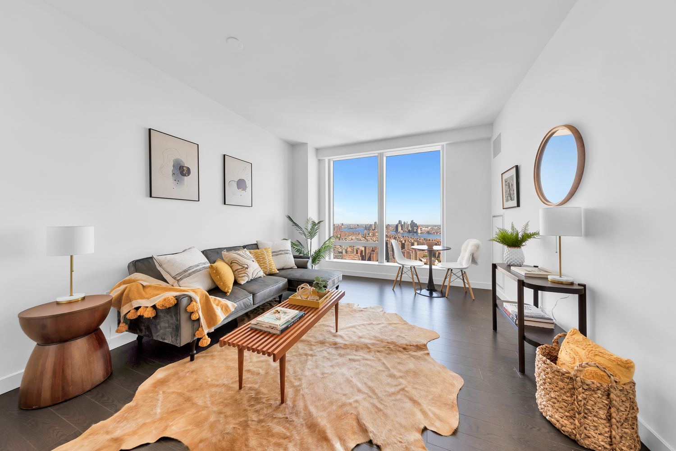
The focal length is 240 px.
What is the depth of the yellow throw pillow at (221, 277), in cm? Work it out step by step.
Edges: (210, 264), (230, 292)
Actual size ~ 36.2 cm
Apparent size = sqrt((230 - 210)**2 + (292 - 264)**2) = 34 px
Distance = focal length * actual size / apparent size = 240 * 36.2 / 34 = 255.5 cm
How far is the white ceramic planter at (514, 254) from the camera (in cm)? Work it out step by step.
Edges: (503, 256), (524, 256)
Actual size ~ 20.7 cm
Apparent size = 524 - 503 = 21 px
Distance = focal length * actual size / apparent size = 240 * 20.7 / 21 = 236.6 cm
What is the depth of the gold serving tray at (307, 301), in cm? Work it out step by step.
Edges: (288, 301), (329, 298)
Actual size ~ 37.8 cm
Apparent size = sqrt((329 - 288)**2 + (301 - 298)**2) = 41 px
Distance = focal length * actual size / apparent size = 240 * 37.8 / 41 = 221.3 cm
